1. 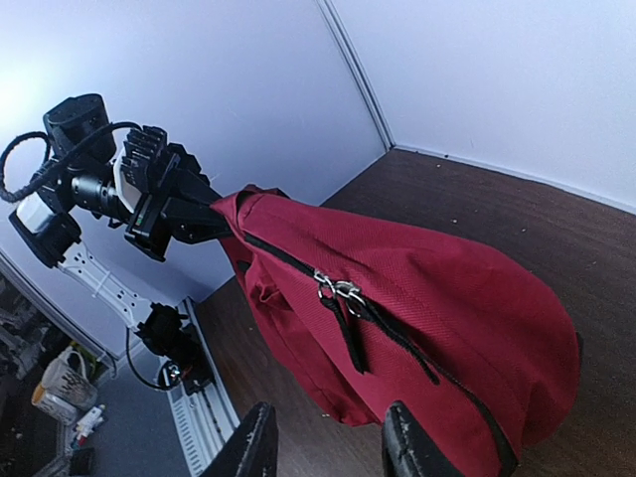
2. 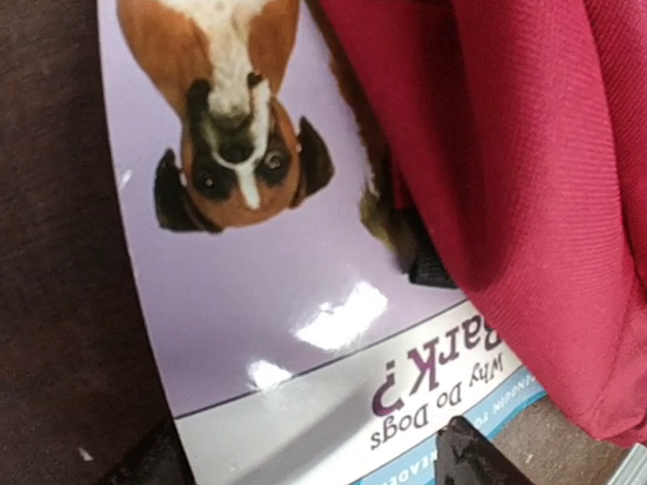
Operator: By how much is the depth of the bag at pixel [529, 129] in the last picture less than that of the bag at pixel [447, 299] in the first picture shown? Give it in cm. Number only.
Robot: 9
